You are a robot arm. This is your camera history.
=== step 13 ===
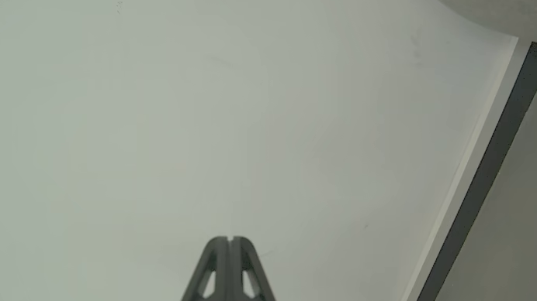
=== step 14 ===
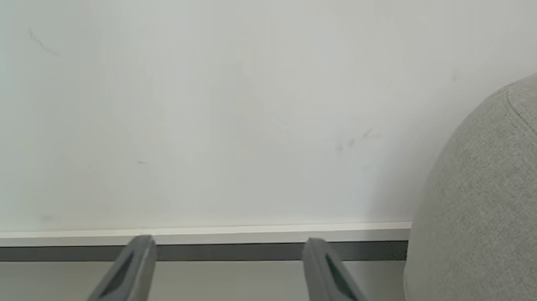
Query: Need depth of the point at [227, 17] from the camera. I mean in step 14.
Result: Approx. 43.5 cm
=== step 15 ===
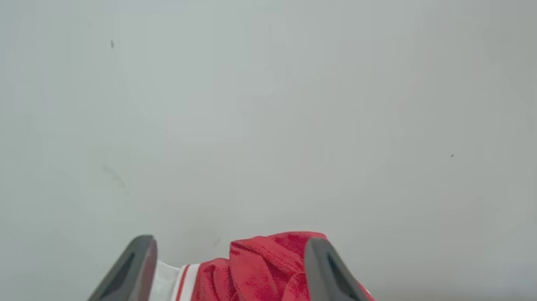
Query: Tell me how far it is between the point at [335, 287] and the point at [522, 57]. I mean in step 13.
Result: Approx. 48.1 cm
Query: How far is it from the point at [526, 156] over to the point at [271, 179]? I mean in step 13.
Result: Approx. 40.1 cm
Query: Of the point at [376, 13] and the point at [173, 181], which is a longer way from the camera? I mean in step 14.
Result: The point at [173, 181]
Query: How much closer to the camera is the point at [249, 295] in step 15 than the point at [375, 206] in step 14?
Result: 26.1 cm
